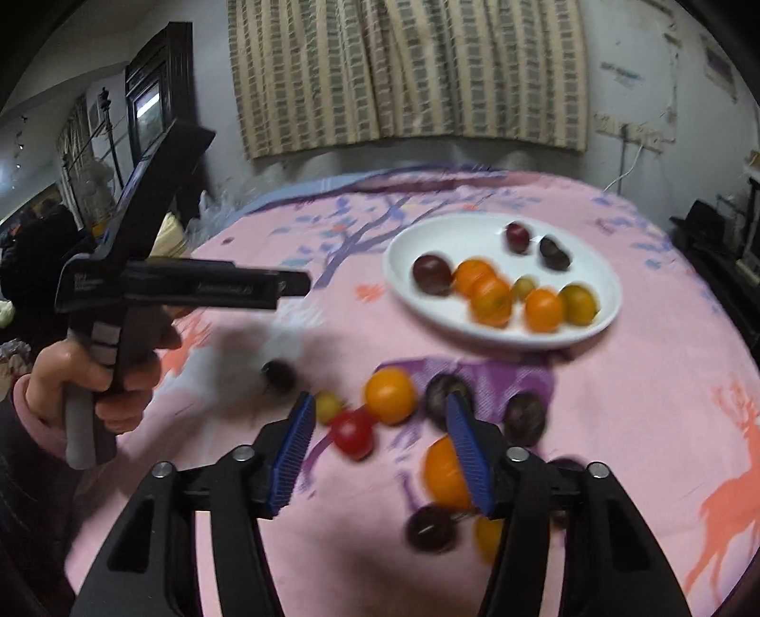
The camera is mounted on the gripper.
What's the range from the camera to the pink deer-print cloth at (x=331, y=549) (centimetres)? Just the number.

12.5

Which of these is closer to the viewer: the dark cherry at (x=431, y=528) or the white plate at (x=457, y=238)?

dark cherry

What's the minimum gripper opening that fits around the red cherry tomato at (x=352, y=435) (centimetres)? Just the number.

3.0

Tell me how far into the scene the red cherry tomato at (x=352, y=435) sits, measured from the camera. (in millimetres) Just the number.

163

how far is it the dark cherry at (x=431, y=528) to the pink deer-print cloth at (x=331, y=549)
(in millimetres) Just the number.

60

